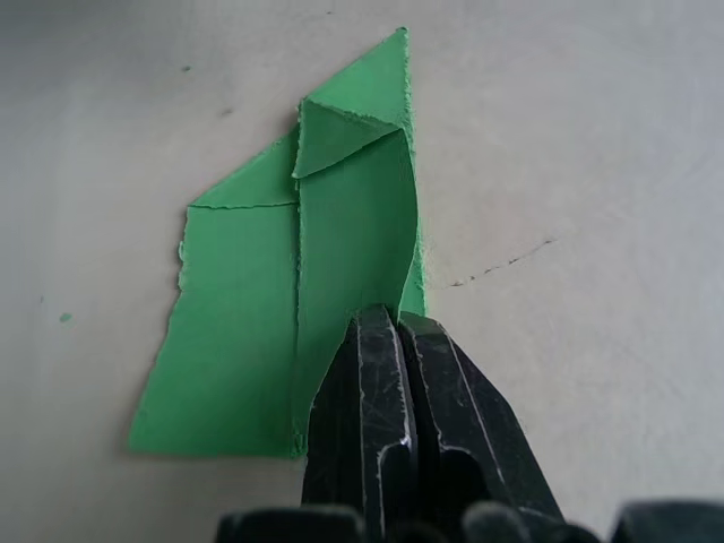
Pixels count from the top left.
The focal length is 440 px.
- Looking at this photo, what's the depth of pixel x=645, y=58?
- around 142 mm
- Is the camera more than 60 mm away from pixel x=638, y=515?
- no
- What is the distance between the camera and pixel x=57, y=457?
- around 109 mm
- From this vantage point, how far off is pixel x=321, y=234?
- around 126 mm
- For this image, determine the depth of pixel x=526, y=315.
- around 109 mm
- Depth of pixel x=373, y=252 from the viewer?
- around 120 mm
- Judging from the image, how far is pixel x=373, y=252 from pixel x=57, y=457?
- around 95 mm
- Judge whether pixel x=33, y=361 lies more than 60 mm away from the camera.
- yes
